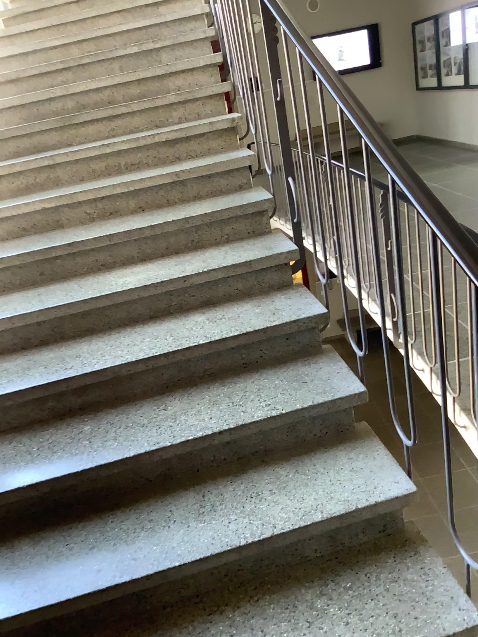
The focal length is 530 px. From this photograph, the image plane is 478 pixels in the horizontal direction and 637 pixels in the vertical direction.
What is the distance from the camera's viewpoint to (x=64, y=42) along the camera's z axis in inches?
141

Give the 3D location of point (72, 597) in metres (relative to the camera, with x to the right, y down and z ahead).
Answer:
(-0.43, 0.74, 1.37)

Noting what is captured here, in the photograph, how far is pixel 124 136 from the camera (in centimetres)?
282

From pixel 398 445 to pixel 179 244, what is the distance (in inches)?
48.8

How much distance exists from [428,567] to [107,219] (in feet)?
6.32

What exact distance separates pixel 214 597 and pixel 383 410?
75 centimetres

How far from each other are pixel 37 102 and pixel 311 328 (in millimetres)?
2313

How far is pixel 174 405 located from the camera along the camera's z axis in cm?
178

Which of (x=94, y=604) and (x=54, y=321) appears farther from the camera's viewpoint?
(x=54, y=321)

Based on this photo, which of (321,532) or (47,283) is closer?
(321,532)

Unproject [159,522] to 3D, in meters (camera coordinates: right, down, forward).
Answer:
(-0.22, 0.60, 1.52)

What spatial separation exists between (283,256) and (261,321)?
0.37m

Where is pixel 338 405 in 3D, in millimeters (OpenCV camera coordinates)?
(321, 299, 1690)

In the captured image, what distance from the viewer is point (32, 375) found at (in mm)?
1835

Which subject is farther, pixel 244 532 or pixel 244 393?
pixel 244 393

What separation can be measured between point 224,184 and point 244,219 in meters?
0.32

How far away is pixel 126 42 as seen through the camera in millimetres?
3459

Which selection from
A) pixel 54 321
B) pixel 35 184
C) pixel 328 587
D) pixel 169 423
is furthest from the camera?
pixel 35 184

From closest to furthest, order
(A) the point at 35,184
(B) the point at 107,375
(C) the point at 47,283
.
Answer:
(B) the point at 107,375, (C) the point at 47,283, (A) the point at 35,184

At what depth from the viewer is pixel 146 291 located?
206 centimetres

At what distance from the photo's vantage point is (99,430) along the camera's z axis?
1.73 meters

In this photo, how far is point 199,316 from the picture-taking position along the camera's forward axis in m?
2.06

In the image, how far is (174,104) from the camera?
9.71 ft
